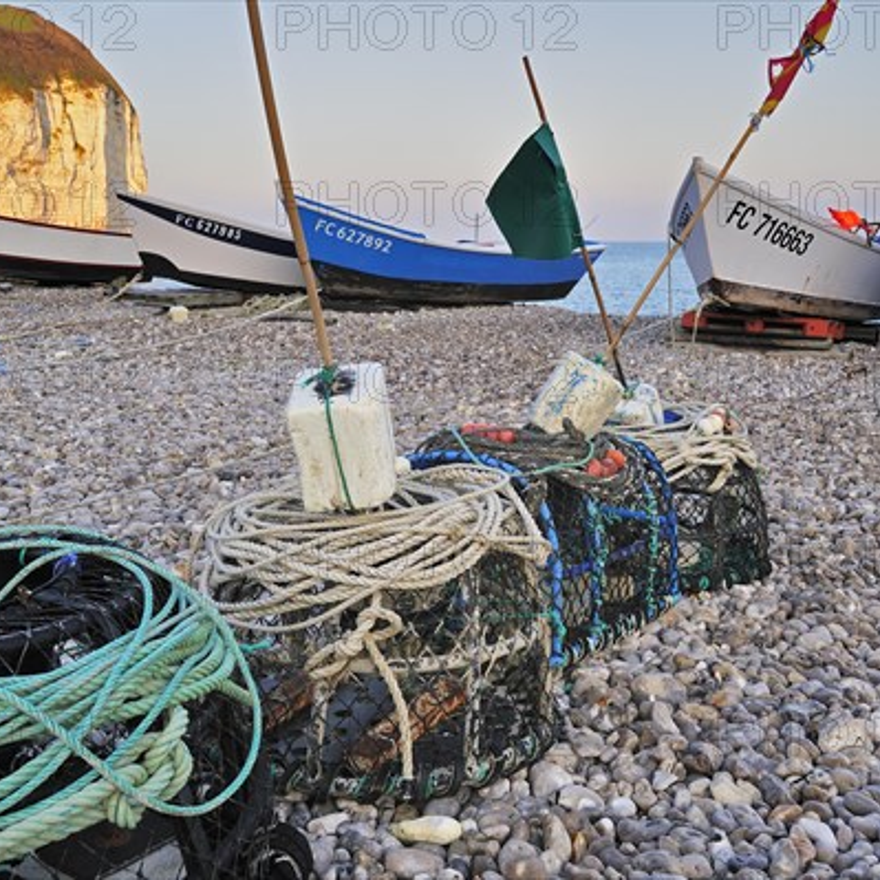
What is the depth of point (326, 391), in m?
2.402
